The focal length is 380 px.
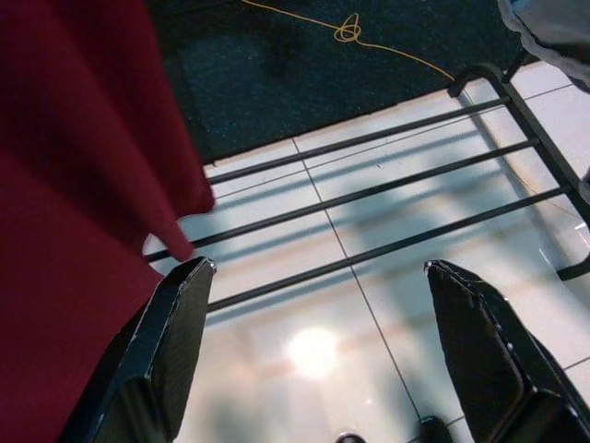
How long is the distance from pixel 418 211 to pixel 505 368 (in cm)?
68.0

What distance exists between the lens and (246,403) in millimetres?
610

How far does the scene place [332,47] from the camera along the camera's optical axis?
2.866 feet

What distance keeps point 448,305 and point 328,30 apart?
0.934m

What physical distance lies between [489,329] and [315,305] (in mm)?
612

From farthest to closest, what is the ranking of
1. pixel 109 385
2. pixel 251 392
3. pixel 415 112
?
1. pixel 415 112
2. pixel 251 392
3. pixel 109 385

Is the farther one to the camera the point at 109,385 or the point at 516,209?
the point at 516,209

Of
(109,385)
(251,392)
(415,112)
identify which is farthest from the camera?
(415,112)

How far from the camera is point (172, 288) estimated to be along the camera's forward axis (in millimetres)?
86

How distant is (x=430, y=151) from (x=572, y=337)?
16.62 inches

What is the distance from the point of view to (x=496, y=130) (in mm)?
795

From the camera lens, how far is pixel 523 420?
2.68 inches

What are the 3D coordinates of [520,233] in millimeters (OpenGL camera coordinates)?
(436, -28, -715)

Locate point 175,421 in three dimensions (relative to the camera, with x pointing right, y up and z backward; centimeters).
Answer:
(-2.6, -4.3, -7.9)

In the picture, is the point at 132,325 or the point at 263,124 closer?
the point at 132,325

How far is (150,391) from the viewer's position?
68 millimetres

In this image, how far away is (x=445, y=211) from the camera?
72.0 centimetres

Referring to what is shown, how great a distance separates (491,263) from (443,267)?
671 mm

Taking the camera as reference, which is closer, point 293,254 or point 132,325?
point 132,325

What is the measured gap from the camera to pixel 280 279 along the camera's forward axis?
27.13 inches

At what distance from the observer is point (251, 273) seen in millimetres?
688

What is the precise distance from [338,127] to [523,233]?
1.386ft

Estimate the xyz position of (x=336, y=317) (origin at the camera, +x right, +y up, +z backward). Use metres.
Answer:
(0.072, -0.178, -0.668)
